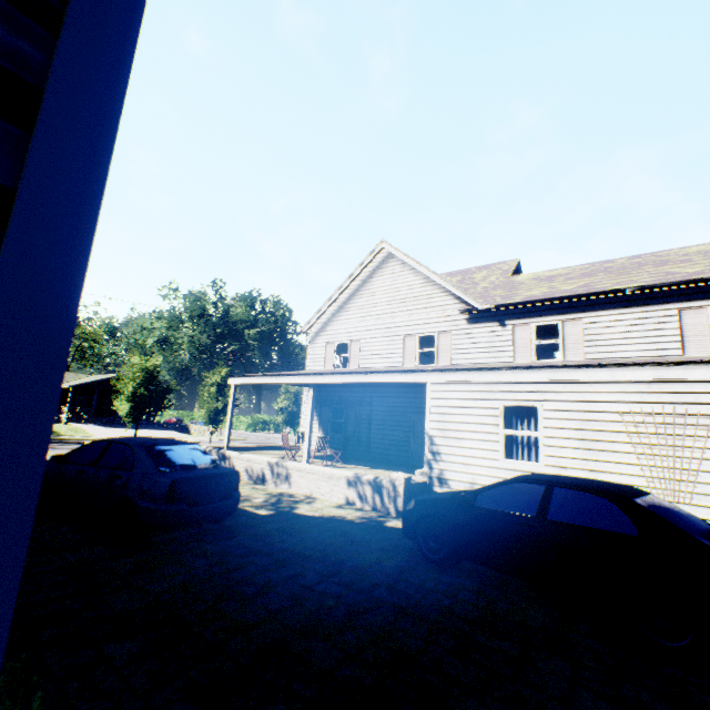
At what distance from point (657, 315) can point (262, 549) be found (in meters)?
13.9

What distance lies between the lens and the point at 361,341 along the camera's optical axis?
1894 centimetres

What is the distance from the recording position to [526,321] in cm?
1425

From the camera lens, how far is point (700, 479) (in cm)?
704

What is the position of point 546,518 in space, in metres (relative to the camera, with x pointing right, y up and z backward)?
(2.69, -2.30, -4.99)

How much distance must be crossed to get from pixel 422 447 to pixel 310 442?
540 cm

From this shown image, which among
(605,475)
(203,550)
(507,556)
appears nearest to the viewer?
(507,556)

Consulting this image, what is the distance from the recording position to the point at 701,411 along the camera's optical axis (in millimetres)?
7211

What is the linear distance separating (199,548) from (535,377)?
8.29 metres

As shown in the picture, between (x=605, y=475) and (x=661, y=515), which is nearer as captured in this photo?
(x=661, y=515)

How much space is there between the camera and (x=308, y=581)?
501 centimetres

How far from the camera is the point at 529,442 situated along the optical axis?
9.23 m

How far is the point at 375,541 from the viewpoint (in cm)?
689

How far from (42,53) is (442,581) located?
639 centimetres

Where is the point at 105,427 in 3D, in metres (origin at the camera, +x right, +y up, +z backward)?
(-29.01, -8.46, -41.34)

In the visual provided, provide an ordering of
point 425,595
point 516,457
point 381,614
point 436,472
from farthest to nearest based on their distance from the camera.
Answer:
point 436,472, point 516,457, point 425,595, point 381,614

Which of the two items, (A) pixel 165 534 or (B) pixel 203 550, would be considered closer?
(B) pixel 203 550

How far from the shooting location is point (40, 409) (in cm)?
68

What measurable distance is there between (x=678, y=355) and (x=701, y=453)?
19.1 feet

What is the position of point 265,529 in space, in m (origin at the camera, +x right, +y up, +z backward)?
(-1.80, -3.52, -7.16)

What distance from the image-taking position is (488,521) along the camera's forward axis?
545cm

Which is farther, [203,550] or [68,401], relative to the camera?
[68,401]

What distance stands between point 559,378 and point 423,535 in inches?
207
